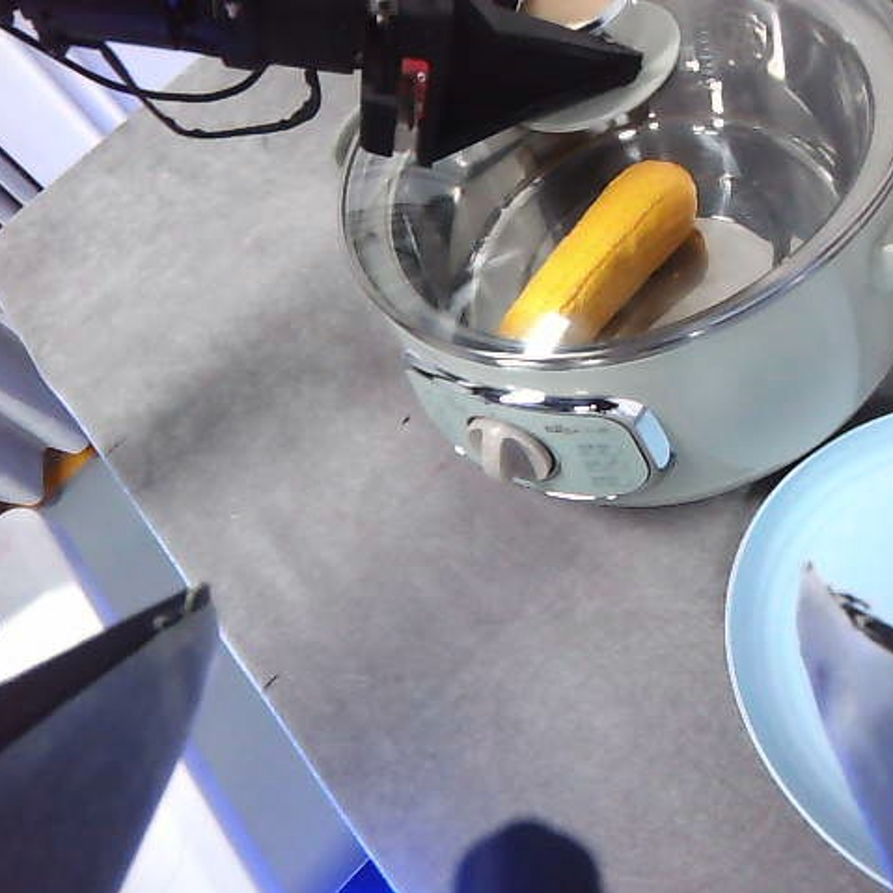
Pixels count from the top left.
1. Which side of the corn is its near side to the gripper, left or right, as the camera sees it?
left
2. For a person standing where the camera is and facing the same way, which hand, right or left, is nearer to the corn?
right
